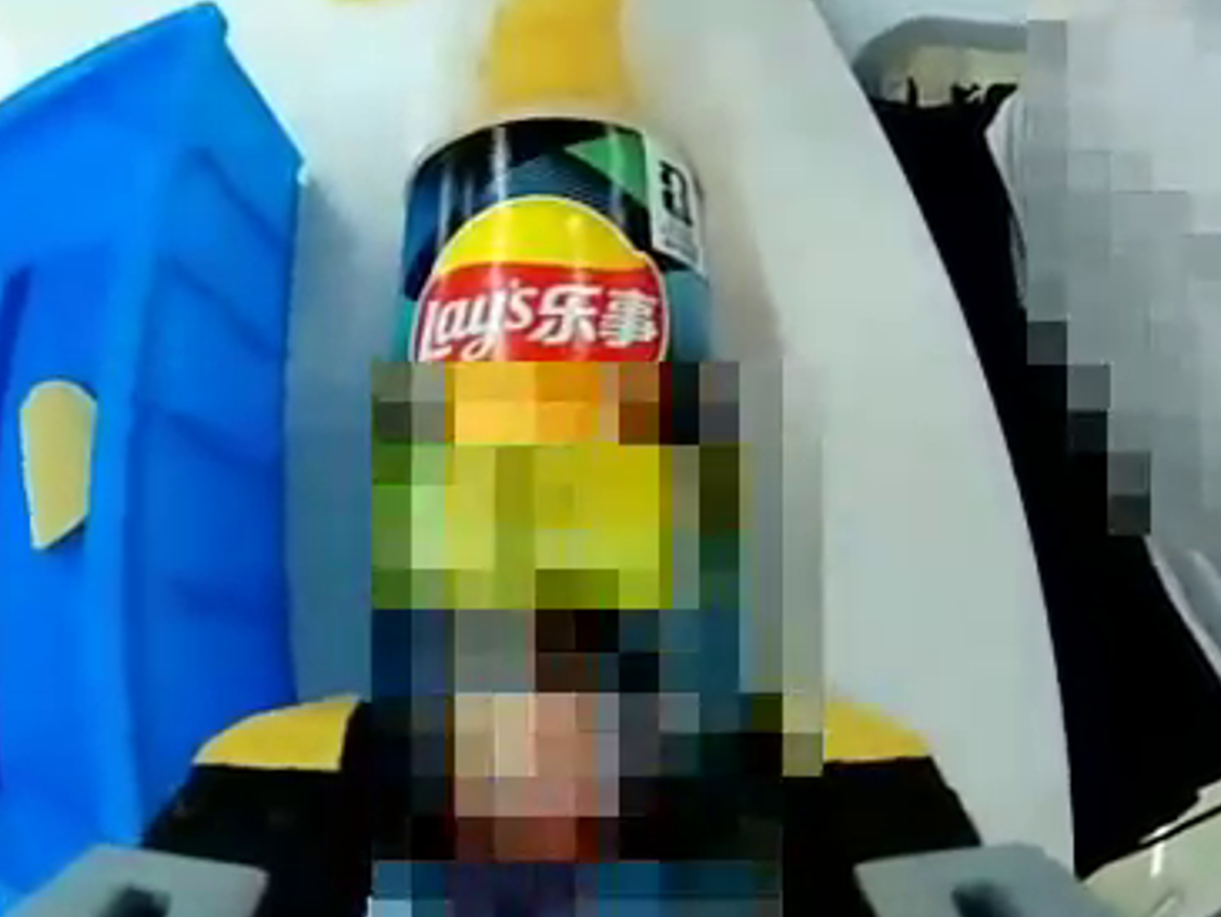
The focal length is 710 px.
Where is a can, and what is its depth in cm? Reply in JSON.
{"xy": [550, 222], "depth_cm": 11.6}
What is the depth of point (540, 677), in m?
0.084
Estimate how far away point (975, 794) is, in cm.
12.4
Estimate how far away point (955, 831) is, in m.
0.062
